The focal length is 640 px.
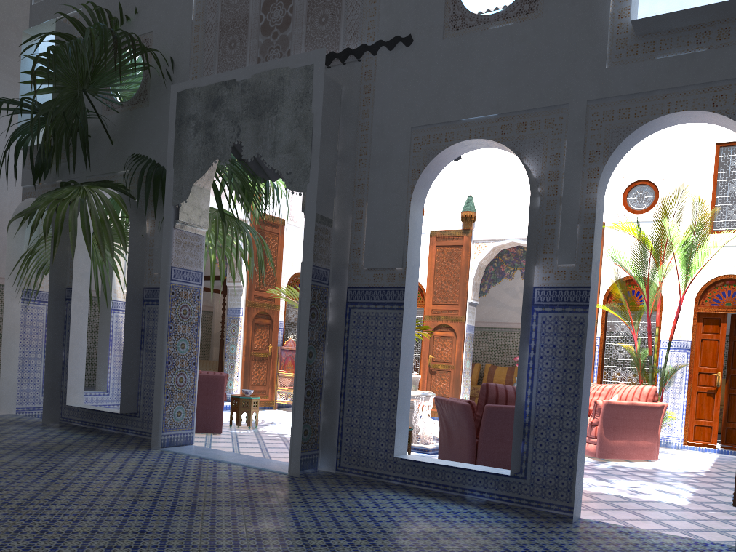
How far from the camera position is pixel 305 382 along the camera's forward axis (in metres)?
3.66

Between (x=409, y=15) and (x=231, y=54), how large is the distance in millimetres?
1362

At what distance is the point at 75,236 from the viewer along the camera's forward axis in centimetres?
456

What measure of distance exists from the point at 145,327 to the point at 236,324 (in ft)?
11.1

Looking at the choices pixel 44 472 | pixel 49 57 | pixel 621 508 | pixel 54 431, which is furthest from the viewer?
pixel 54 431

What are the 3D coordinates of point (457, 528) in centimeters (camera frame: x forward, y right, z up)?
(257, 38, -106)

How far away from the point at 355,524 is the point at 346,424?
3.77 feet

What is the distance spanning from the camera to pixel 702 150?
721 centimetres

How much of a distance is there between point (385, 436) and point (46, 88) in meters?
3.97

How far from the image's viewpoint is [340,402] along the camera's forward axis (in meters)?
3.72

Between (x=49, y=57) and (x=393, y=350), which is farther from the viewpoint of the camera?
(x=49, y=57)

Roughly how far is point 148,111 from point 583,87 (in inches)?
125

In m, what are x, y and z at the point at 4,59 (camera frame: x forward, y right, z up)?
(8.56, -4.58, 2.69)

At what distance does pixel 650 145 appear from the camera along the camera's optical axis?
7.50m

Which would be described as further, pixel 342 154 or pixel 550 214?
pixel 342 154

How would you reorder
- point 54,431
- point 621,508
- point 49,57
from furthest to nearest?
1. point 54,431
2. point 49,57
3. point 621,508

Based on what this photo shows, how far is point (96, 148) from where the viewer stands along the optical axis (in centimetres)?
525

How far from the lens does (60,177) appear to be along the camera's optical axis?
5476mm

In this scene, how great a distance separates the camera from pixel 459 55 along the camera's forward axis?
3625 mm

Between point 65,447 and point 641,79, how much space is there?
12.6ft

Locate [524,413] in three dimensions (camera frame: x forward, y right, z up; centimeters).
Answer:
(313, 79, -69)

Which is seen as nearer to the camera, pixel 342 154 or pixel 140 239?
pixel 342 154

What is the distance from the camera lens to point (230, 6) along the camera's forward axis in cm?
462
